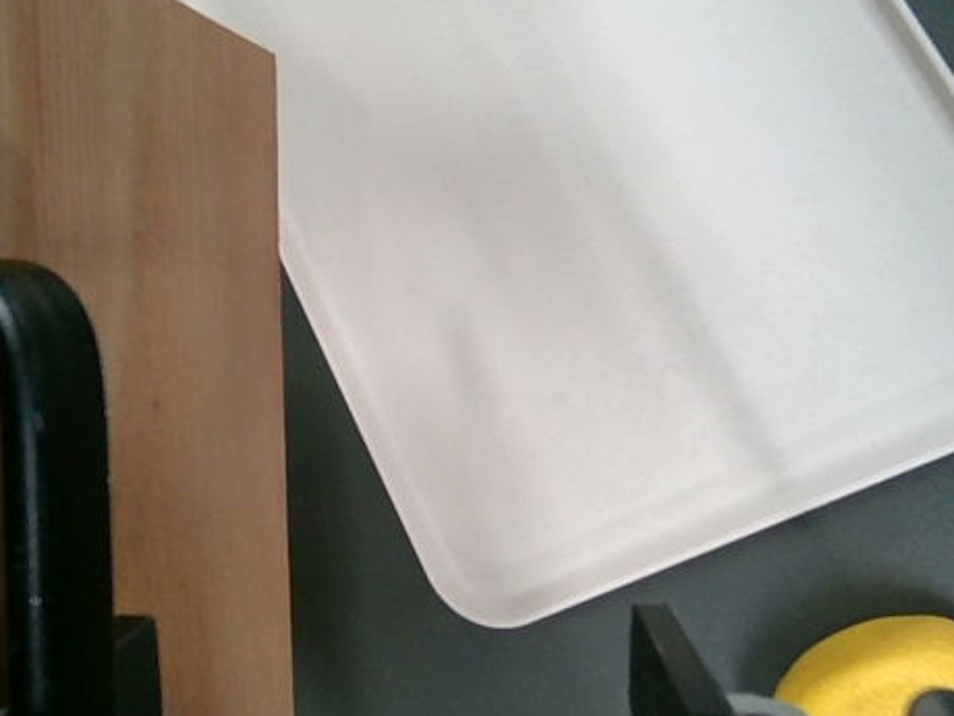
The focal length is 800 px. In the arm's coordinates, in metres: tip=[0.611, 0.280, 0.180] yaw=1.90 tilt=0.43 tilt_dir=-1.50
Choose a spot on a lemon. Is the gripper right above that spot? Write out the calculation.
Lemon: at (857, 683)
Going straight down, the gripper lands at: (605, 458)
Offset right in the image: about 0.091 m
Offset up in the image: about -0.065 m
Image right, in the arm's axes = (cos(yaw), sin(yaw)) = (cos(1.90), sin(1.90)) = (-0.323, 0.946)
Image up, in the arm's axes = (-sin(yaw), cos(yaw)) = (-0.946, -0.323)
Move = offset right * image right + offset up * image up = 0.091 * (-0.323, 0.946) + (-0.065) * (-0.946, -0.323) = (0.032, 0.107) m
New position = tip + move = (0.611, 0.280) + (0.032, 0.107) = (0.643, 0.387) m
Distance to move = sqrt(0.032^2 + 0.107^2) = 0.112 m
Lined up (within 0.02 m)? 0.112 >= 0.02, so no
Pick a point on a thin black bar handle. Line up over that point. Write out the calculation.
Thin black bar handle: at (27, 316)
Going straight down, the gripper lands at: (605, 458)
Offset right in the image: about -0.017 m
Offset up in the image: about 0.059 m
Image right, in the arm's axes = (cos(yaw), sin(yaw)) = (cos(1.90), sin(1.90)) = (-0.323, 0.946)
Image up, in the arm's axes = (-sin(yaw), cos(yaw)) = (-0.946, -0.323)
Move = offset right * image right + offset up * image up = -0.017 * (-0.323, 0.946) + 0.059 * (-0.946, -0.323) = (-0.050, -0.035) m
New position = tip + move = (0.611, 0.280) + (-0.050, -0.035) = (0.561, 0.245) m
Distance to move = sqrt((-0.050)^2 + (-0.035)^2) = 0.061 m
Lined up before moving (within 0.02 m)? 0.061 >= 0.02, so no
